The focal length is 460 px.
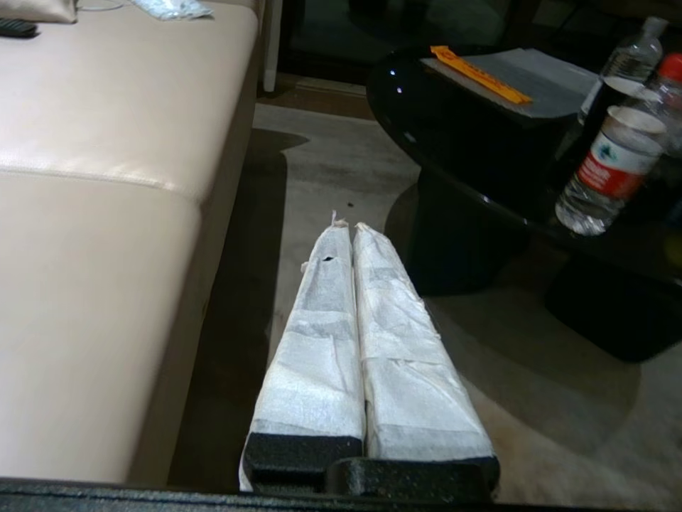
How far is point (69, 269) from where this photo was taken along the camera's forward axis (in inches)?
16.19

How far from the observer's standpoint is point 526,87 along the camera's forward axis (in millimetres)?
1049

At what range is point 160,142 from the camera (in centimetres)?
62.2

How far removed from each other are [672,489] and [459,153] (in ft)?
2.34

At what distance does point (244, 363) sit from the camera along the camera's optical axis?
0.89 metres

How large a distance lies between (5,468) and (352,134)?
1.59m

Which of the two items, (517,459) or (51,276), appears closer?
(51,276)

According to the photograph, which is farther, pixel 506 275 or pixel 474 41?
pixel 474 41

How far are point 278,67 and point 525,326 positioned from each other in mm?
1529

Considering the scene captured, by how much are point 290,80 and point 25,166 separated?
5.331 feet

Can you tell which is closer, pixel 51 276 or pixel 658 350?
pixel 51 276

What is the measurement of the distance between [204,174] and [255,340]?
17.05 inches

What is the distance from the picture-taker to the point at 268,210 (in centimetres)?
128.1

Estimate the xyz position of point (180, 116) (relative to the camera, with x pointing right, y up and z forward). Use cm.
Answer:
(-24.2, 21.0, 68.2)

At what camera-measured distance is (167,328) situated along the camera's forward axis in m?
0.40

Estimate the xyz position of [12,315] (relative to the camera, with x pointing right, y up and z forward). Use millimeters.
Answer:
(-271, -49, 359)

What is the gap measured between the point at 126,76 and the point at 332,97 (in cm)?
130.9

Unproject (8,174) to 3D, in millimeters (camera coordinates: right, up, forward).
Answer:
(-386, 95, 507)

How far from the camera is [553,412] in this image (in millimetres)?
939

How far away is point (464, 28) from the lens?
6.346ft

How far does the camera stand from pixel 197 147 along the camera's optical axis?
635 mm

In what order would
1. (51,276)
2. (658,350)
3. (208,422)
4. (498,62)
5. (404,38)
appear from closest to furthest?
(51,276), (208,422), (658,350), (498,62), (404,38)

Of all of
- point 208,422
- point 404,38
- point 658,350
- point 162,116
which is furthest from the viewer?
point 404,38
